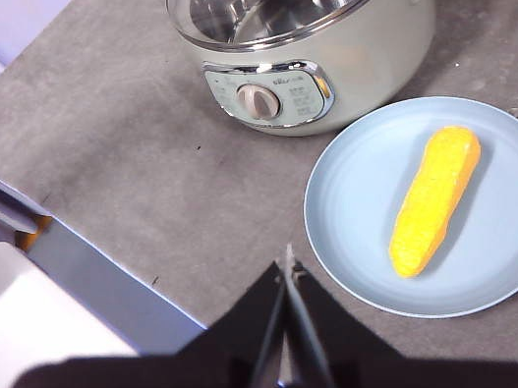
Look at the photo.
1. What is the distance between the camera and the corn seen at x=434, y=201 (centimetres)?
34.0
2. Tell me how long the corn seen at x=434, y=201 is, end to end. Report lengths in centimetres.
13.0
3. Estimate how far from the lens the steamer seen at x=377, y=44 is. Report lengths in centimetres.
36.7
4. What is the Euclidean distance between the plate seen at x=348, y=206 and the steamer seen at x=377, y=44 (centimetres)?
14.1
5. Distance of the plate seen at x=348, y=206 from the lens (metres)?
0.401
